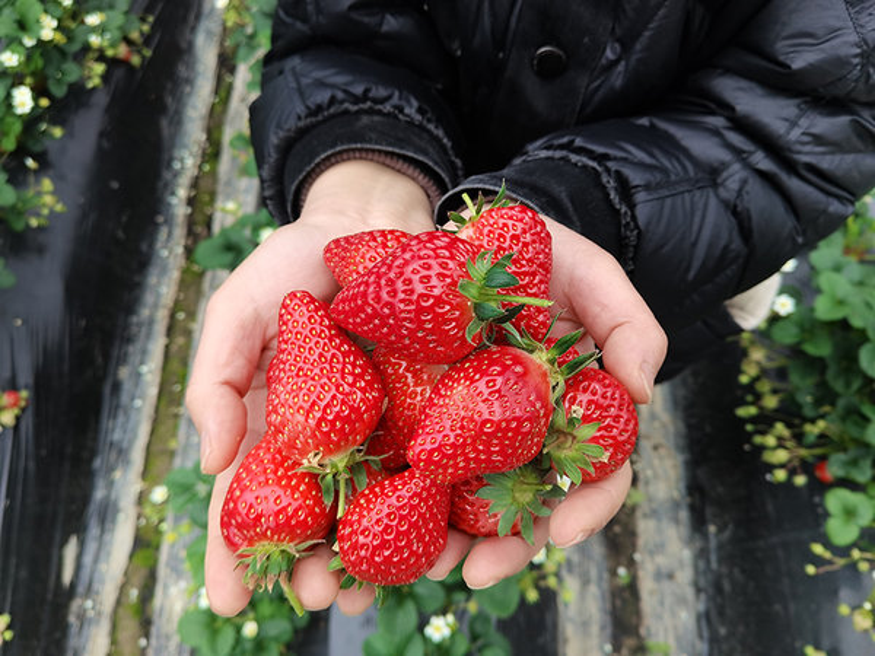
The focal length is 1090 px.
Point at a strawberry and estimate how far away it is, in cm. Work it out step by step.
Position in the image: (428, 298)
Opposite edges: (331, 315), (547, 301)
Size in the image = √((547 − 331)² + (315 − 301)²) = 216 px
Real size ≈ 8.0 cm
Distance from the camera = focal length × real size ÷ size in the image = 1090 × 8.0 ÷ 216 = 40.4 cm
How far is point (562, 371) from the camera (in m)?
0.412
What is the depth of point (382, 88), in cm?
52.2
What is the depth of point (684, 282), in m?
0.495
